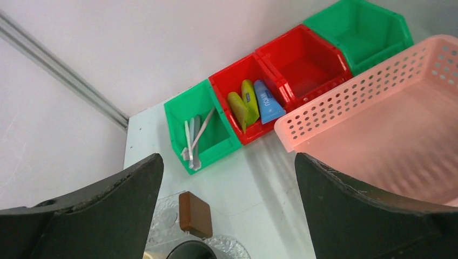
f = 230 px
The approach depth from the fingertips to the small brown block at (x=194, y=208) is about 65 millimeters.
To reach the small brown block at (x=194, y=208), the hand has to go left.
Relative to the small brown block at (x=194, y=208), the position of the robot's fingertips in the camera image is higher.
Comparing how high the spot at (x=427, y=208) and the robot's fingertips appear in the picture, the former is lower.
